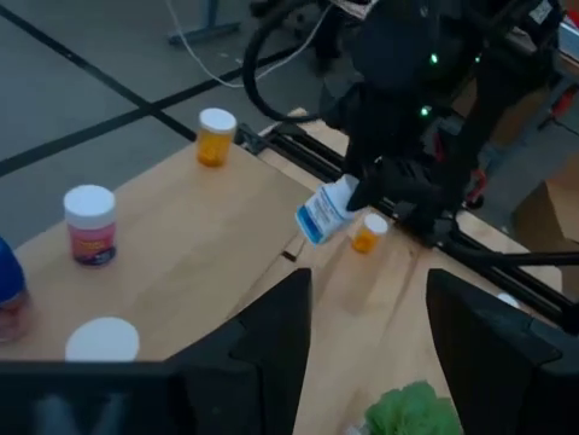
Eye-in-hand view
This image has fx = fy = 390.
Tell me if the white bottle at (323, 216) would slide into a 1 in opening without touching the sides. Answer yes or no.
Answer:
no
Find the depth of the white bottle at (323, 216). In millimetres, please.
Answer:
448 mm
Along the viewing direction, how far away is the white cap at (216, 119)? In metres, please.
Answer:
0.502 m
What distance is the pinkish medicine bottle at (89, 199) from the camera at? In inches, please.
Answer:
13.1 in
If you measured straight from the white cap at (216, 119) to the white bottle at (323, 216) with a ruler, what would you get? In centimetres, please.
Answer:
19.7 cm
